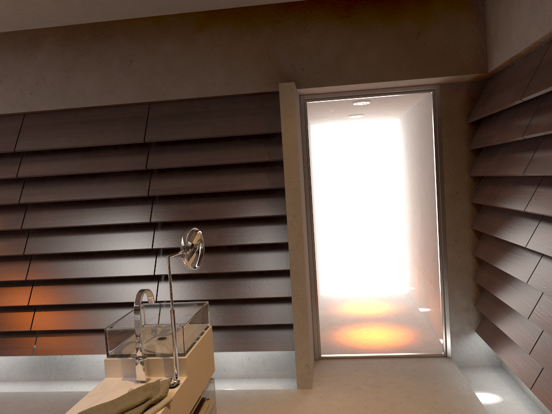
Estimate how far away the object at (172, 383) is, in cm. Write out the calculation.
Edges: (157, 379), (178, 384)
Actual span: about 8.5 cm
Span in pixels = sqrt((178 - 157)^2 + (384 - 379)^2) = 22 px
Focal length: about 480 px
Distance = focal length * actual span / span in pixels = 480 * 8.5 / 22 = 185.5 cm
